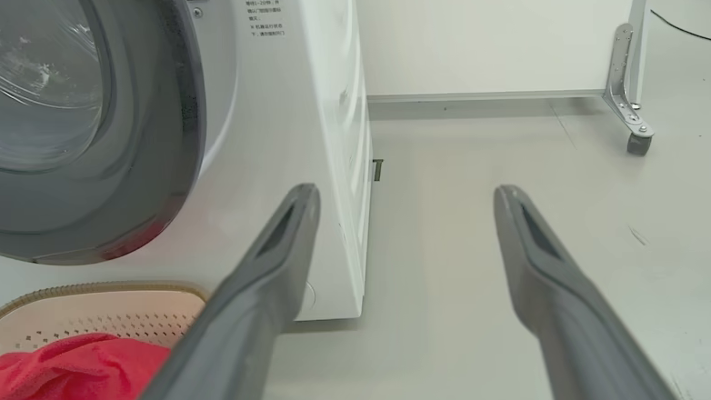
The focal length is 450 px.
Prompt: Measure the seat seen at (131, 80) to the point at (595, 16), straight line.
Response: No seat in view, so I can't say.

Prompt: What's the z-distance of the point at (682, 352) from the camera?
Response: 21in

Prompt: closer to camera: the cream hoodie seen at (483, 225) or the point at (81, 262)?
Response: This image doesn't seem to have a cream hoodie in it.

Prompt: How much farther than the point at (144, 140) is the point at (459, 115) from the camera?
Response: 26in

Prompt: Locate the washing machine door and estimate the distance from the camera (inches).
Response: (158, 103), 13in

